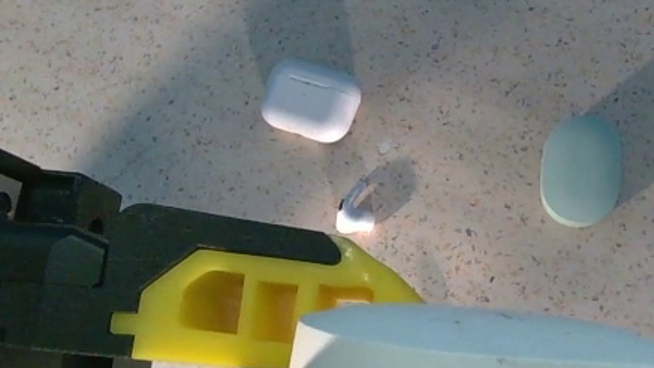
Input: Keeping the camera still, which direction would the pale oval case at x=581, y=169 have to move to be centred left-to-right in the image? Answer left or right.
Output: left
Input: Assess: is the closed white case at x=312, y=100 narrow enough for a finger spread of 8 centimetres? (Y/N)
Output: Y
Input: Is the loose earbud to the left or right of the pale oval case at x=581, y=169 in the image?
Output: left
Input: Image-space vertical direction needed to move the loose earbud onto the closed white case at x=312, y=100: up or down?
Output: up
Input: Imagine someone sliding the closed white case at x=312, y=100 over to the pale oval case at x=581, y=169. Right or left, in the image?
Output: right
